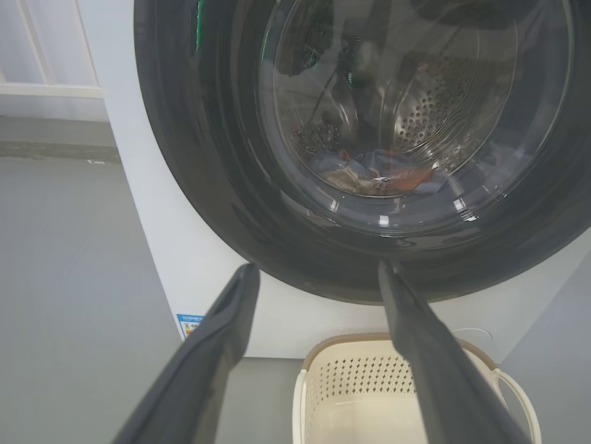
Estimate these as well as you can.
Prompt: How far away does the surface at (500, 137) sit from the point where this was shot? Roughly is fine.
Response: 0.31 m.

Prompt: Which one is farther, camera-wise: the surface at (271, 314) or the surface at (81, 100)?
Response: The surface at (81, 100).

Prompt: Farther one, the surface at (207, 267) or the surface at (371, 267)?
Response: The surface at (207, 267).

